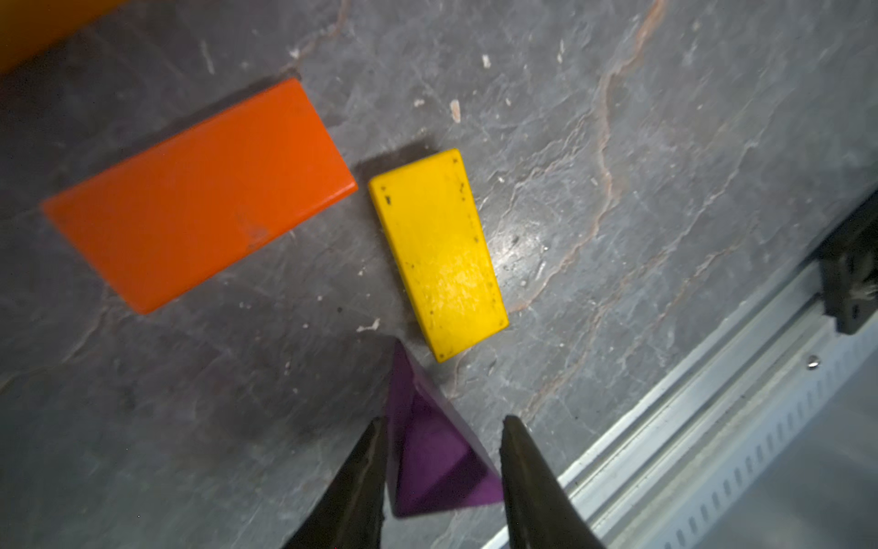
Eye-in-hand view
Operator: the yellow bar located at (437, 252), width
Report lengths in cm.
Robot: 2.9 cm
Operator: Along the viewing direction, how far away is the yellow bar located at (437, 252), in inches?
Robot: 3.7 in
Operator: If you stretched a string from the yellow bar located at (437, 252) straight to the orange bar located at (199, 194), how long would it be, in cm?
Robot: 6.2 cm
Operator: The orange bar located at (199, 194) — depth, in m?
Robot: 0.073 m
